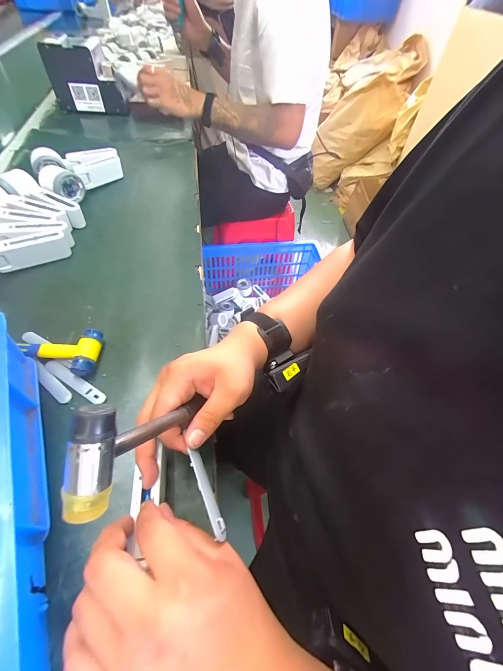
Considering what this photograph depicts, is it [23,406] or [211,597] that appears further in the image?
[23,406]

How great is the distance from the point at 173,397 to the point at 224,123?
0.756 m

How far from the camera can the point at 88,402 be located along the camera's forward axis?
1.099ft

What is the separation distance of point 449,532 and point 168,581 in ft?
0.530

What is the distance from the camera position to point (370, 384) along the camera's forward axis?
0.221m

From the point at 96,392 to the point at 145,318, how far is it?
0.123 m

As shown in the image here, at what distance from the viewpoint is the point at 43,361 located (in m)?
0.357

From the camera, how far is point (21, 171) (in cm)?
50.2

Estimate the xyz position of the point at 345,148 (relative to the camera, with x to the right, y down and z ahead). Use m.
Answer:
(0.605, -1.206, 1.841)

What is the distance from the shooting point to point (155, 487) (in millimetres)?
254

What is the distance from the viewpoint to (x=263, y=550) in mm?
439

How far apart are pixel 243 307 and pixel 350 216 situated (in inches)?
43.19

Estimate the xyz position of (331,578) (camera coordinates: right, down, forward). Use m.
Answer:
(0.065, 0.197, 0.232)

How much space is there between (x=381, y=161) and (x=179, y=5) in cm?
153.6

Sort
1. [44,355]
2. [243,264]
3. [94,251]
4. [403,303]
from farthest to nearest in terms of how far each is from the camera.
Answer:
1. [243,264]
2. [94,251]
3. [44,355]
4. [403,303]

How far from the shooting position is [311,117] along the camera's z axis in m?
0.834

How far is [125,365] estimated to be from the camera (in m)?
0.366

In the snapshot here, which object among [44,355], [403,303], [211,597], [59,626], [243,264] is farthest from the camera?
[243,264]

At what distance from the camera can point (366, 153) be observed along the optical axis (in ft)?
6.384

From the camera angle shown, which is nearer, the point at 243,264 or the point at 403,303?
the point at 403,303

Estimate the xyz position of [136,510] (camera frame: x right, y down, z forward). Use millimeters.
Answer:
(-96, 146, 238)

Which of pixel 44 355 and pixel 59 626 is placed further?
pixel 44 355

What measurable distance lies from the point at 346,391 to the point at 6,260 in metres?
0.506
